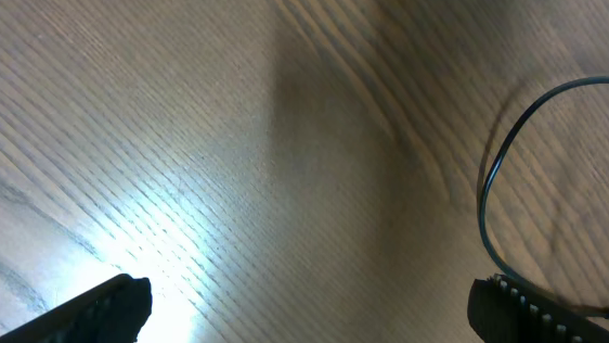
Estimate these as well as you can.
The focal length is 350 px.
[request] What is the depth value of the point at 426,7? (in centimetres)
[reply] 23.4
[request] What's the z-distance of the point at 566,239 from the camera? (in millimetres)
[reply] 268
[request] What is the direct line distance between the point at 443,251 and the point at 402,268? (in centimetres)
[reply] 3.4
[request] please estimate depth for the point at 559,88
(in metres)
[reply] 0.252
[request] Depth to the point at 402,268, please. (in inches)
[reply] 10.0
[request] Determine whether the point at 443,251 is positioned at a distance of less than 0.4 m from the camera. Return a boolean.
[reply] True
